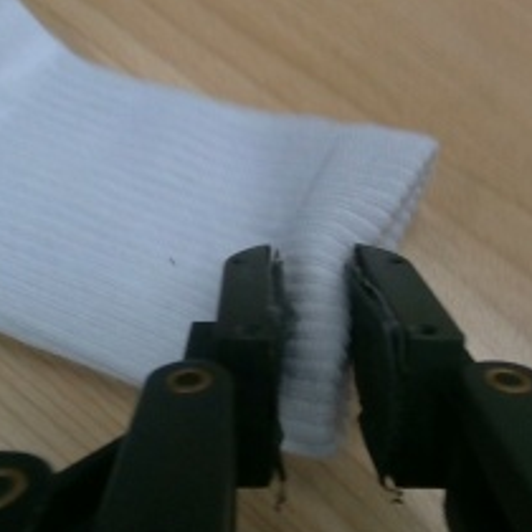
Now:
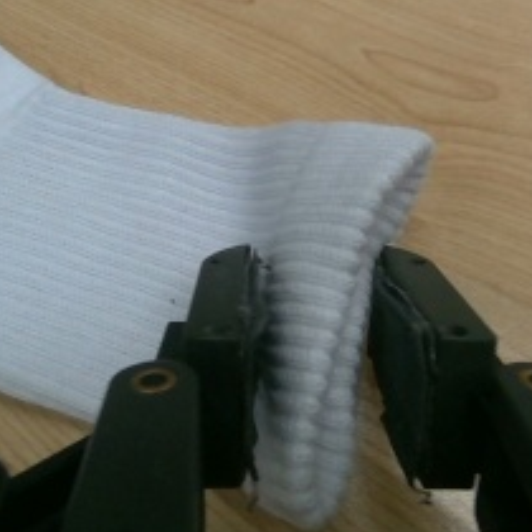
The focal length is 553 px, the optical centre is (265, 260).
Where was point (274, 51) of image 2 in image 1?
out of view
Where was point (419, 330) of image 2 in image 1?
on the gripper
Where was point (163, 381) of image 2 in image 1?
on the gripper
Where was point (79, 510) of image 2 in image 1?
on the gripper
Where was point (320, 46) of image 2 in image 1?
out of view
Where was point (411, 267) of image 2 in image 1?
on the gripper
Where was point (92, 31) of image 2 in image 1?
out of view
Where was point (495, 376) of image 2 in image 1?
on the gripper
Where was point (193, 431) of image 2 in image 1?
on the gripper
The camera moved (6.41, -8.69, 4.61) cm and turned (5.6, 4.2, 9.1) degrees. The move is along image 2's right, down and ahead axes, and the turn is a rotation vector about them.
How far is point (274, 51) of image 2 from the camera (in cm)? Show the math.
Match in image 1: out of view, so can't triangulate
Estimated depth ≈ 15.2 cm
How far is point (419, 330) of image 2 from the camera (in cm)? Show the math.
Match in image 1: it moves with the camera, so can't triangulate
Estimated depth ≈ 7.4 cm
